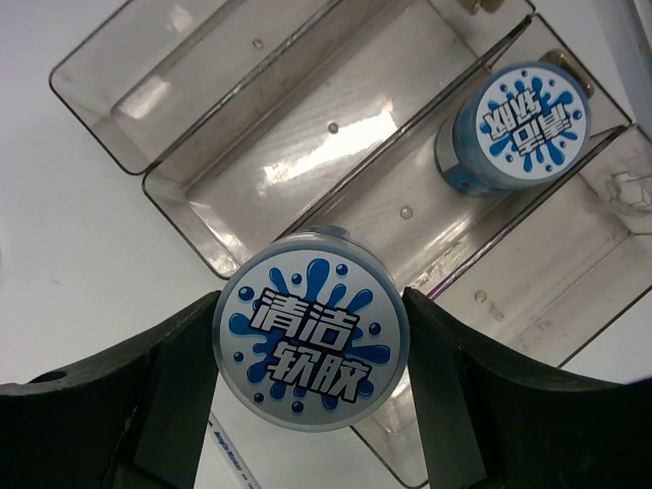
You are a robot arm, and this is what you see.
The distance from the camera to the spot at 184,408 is 10 centimeters.
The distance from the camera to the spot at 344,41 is 27 centimeters.
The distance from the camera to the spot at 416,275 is 28 centimeters.
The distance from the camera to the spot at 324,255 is 12 centimeters.
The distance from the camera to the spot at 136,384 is 8 centimeters.
